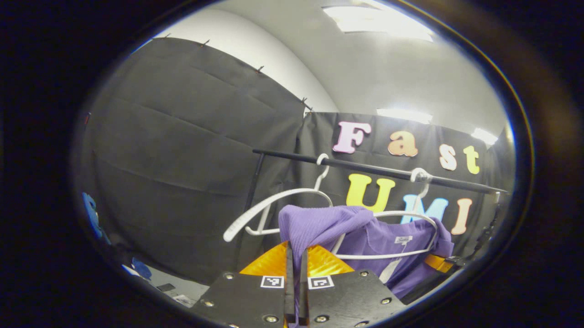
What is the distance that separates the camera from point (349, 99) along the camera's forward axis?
2.979m

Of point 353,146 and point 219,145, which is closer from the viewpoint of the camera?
point 219,145

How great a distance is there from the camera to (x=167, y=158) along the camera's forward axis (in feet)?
1.952

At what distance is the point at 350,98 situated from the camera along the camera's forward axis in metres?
2.959

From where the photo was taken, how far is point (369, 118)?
41.14 inches

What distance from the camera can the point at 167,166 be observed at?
1.950ft

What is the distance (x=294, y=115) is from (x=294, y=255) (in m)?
1.525

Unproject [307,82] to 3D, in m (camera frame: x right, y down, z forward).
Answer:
(0.273, -1.704, 2.165)

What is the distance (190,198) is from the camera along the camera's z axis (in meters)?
0.709

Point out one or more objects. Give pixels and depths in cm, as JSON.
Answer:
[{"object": "black rail", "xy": [365, 167], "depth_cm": 28.8}]

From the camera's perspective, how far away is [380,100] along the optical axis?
254.6cm

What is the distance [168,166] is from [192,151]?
18.7 centimetres

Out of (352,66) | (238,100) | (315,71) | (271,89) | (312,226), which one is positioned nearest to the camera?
(312,226)

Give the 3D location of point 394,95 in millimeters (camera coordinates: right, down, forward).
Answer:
(2132, -1688, 2102)

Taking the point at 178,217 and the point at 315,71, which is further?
the point at 315,71

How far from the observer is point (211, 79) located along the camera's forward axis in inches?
28.57

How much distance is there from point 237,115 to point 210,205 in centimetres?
73.8

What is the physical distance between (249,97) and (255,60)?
2.061 ft
